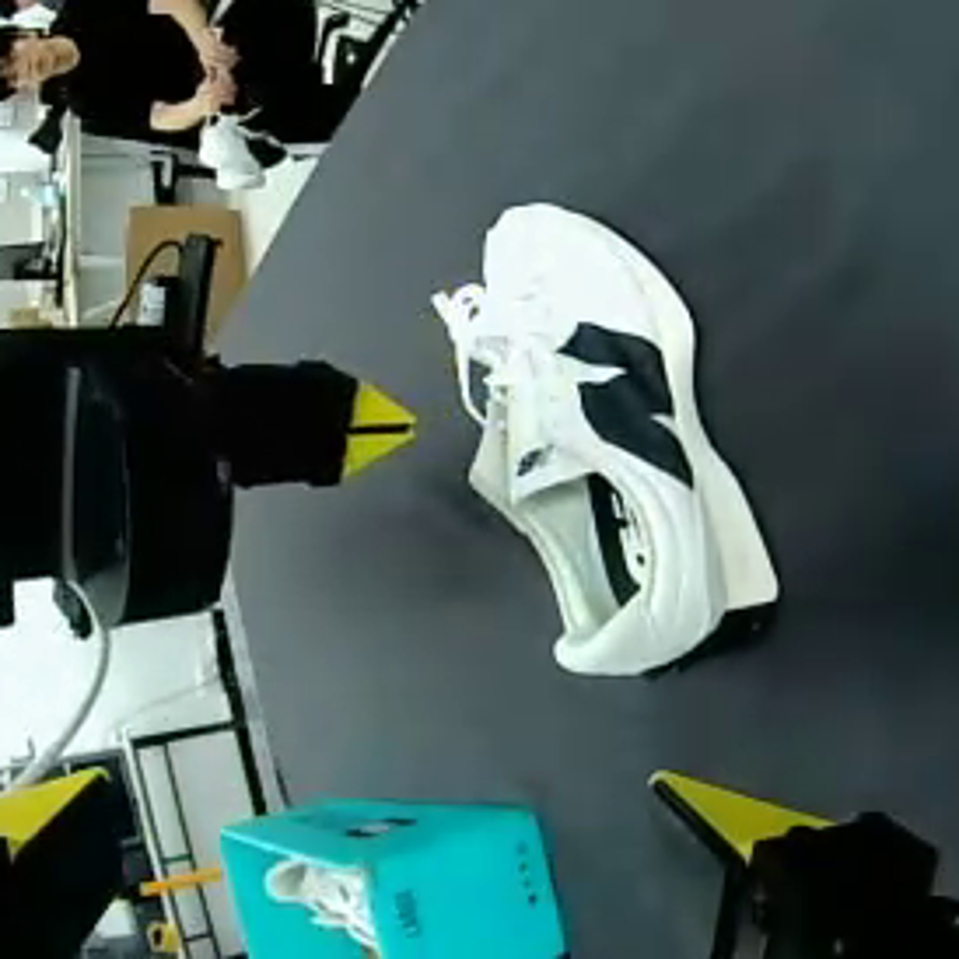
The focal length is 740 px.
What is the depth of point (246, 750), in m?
3.319
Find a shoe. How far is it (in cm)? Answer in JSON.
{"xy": [572, 334], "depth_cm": 38.2}
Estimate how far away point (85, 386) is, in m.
0.185
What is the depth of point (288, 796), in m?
1.009
